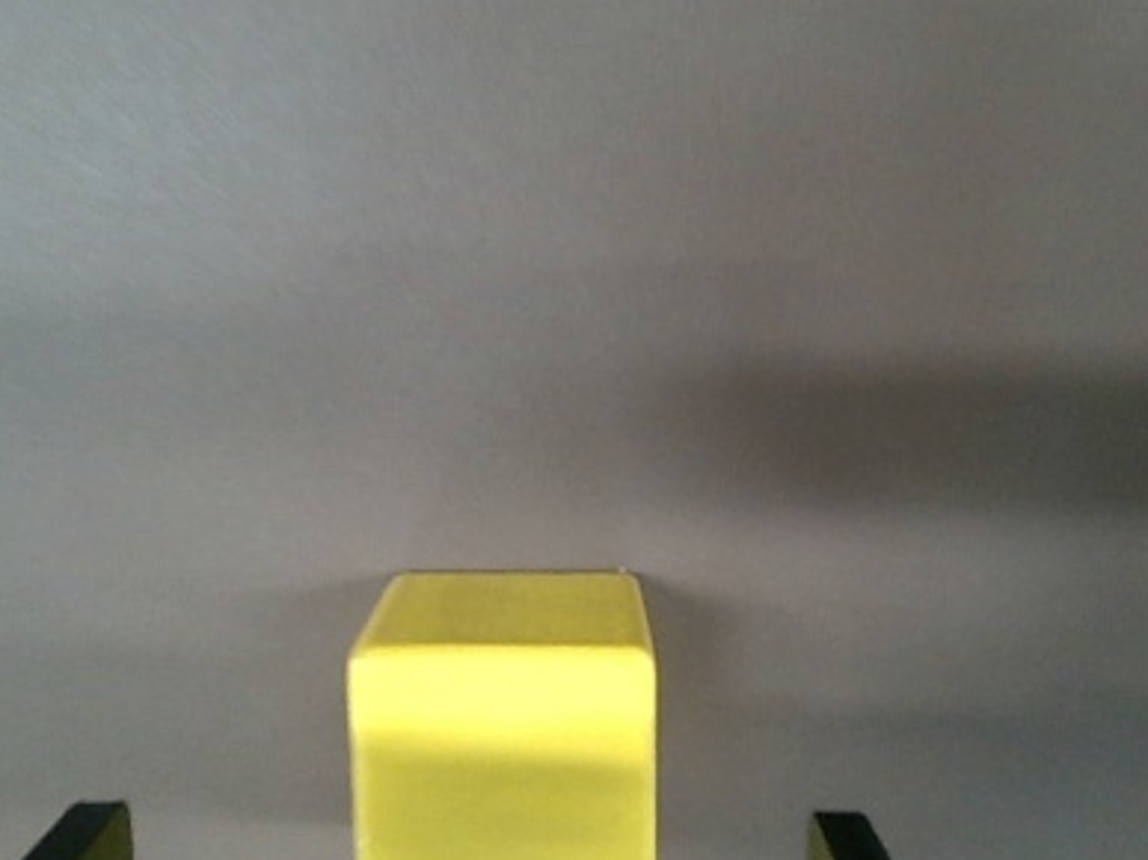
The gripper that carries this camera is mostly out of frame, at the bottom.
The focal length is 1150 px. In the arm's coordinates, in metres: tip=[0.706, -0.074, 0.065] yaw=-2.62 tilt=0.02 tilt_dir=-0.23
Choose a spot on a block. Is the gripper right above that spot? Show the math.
Block: pixel (505, 751)
Going straight down, the gripper lands at: (489, 787)
Error right in the picture ≈ 0.002 m
Error up in the picture ≈ 0.006 m
Picture right, in the arm's axes = (cos(yaw), sin(yaw)) = (cos(-2.62), sin(-2.62)) = (-0.867, -0.498)
Picture up, in the arm's axes = (-sin(yaw), cos(yaw)) = (0.498, -0.867)
Move = error right · picture right + error up · picture up = 0.002 · (-0.867, -0.498) + 0.006 · (0.498, -0.867) = (0.001, -0.006) m
Goal = tip + move = (0.706, -0.074) + (0.001, -0.006) = (0.707, -0.080) m
Distance to move = √(0.001² + (-0.006)²) = 0.006 m
Lined up (within 0.02 m)? 0.006 < 0.02, so yes
